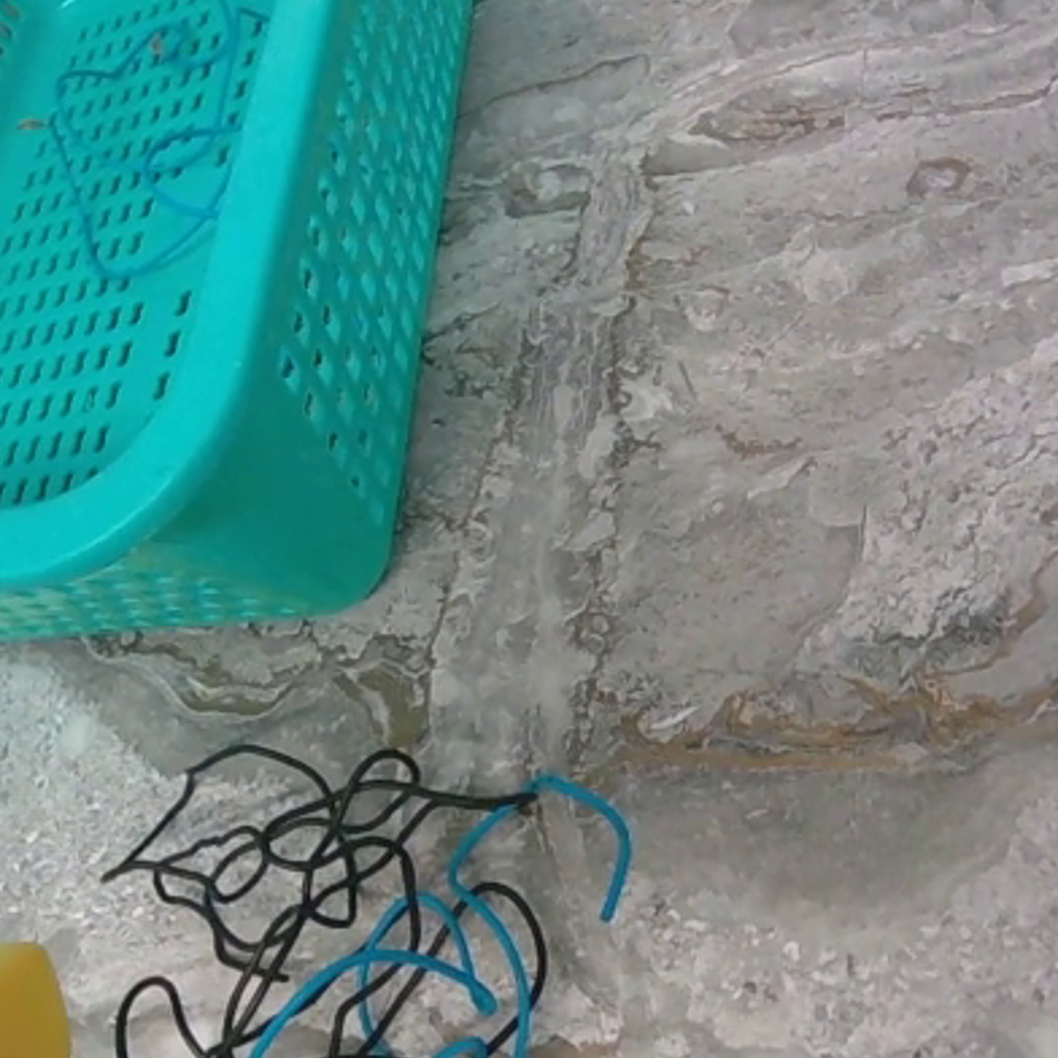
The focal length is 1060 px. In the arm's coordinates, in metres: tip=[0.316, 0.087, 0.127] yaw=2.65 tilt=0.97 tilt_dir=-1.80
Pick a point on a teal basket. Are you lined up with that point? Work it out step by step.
Teal basket: at (68, 211)
Going straight down, the gripper lands at: (807, 1052)
Offset right in the picture ≈ -0.219 m
Offset up in the picture ≈ 0.278 m
Picture right, in the arm's axes = (cos(yaw), sin(yaw)) = (cos(2.65), sin(2.65)) = (-0.882, 0.472)
Picture up, in the arm's axes = (-sin(yaw), cos(yaw)) = (-0.472, -0.882)
Move = offset right × picture right + offset up × picture up = -0.219 × (-0.882, 0.472) + 0.278 × (-0.472, -0.882) = (0.062, -0.349) m
New position = tip + move = (0.316, 0.087) + (0.062, -0.349) = (0.378, -0.262) m
Length of the move = √(0.062² + (-0.349)²) = 0.354 m
Lined up (within 0.02 m)? 0.354 ≥ 0.02, so no
